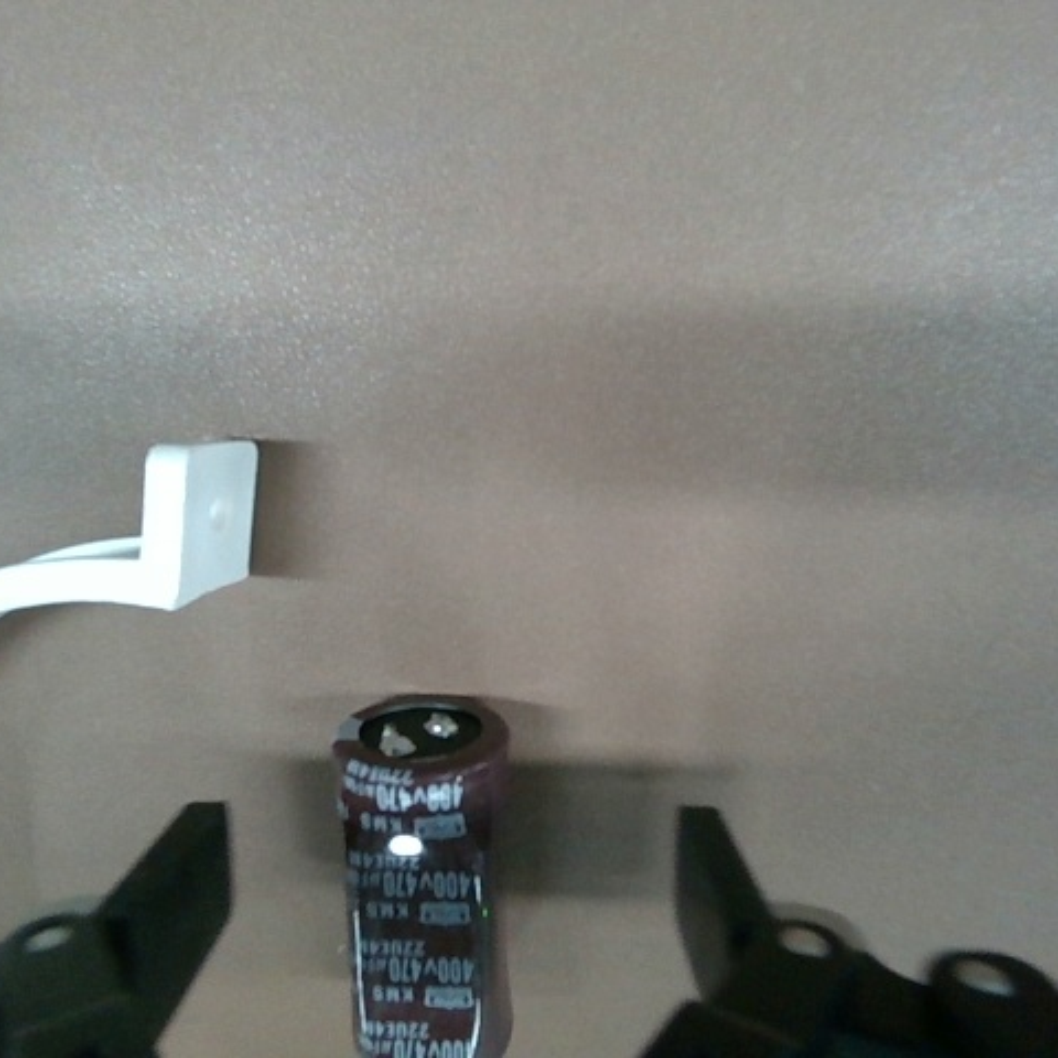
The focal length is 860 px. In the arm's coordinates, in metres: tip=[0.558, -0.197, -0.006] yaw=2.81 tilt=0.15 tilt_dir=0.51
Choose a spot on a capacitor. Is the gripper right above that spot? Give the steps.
Capacitor: at (426, 862)
Going straight down, the gripper lands at: (451, 861)
Offset right in the image ≈ 0.000 m
Offset up in the image ≈ 0.017 m
Image right, in the arm's axes = (cos(yaw), sin(yaw)) = (cos(2.81), sin(2.81)) = (-0.946, 0.326)
Image up, in the arm's axes = (-sin(yaw), cos(yaw)) = (-0.326, -0.946)
Move = offset right × image right + offset up × image up = 0.000 × (-0.946, 0.326) + 0.017 × (-0.326, -0.946) = (-0.006, -0.016) m
Target = tip + move = (0.558, -0.197) + (-0.006, -0.016) = (0.552, -0.213) m
Distance to move = √((-0.006)² + (-0.016)²) = 0.017 m
Lined up (within 0.02 m)? 0.017 < 0.02, so yes
